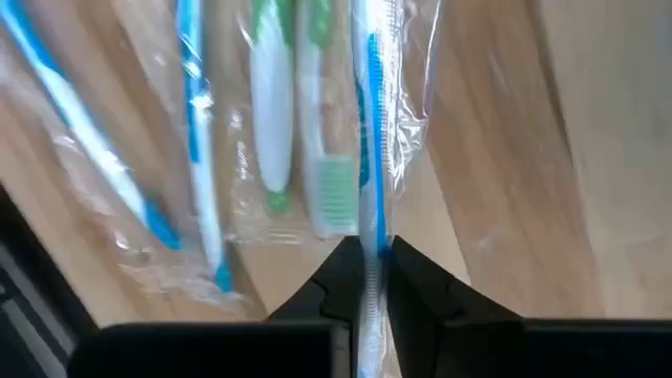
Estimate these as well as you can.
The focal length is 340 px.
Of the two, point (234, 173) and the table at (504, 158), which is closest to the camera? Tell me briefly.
Should be the table at (504, 158).
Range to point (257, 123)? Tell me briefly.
I'd say 126 mm.
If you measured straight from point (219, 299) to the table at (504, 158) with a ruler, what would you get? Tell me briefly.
They're about 133 mm apart.
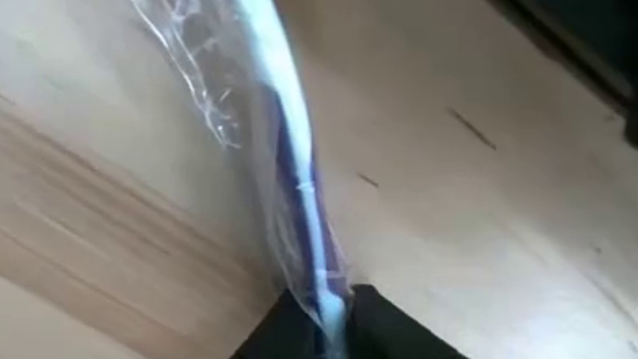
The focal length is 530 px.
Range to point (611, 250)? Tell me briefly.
I'd say 98 mm.
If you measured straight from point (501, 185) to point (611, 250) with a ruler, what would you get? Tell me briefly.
They're about 25 mm apart.
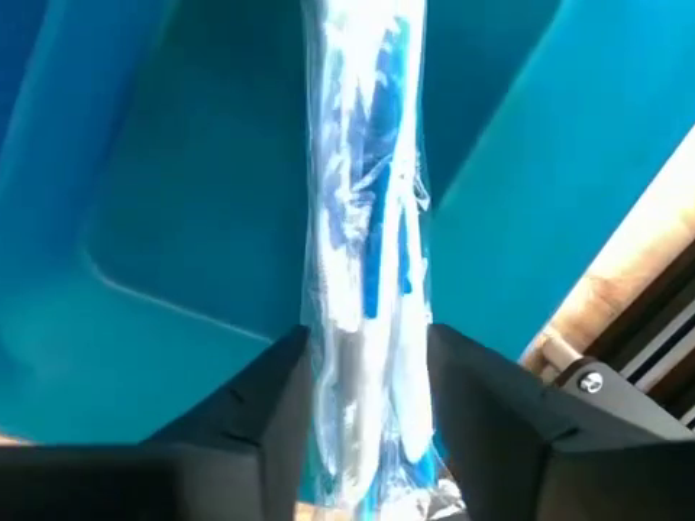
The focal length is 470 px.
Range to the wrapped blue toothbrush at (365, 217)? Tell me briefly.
I'd say 95 mm.
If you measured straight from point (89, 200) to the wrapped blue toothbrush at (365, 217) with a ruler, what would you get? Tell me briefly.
They're about 100 mm apart.
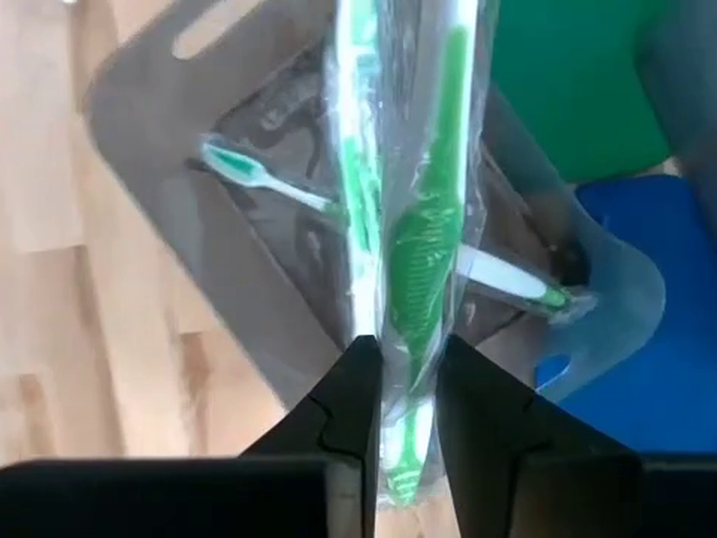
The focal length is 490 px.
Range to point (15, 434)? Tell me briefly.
I'd say 286 mm.
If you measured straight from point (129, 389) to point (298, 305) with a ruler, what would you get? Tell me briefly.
They're about 111 mm apart.
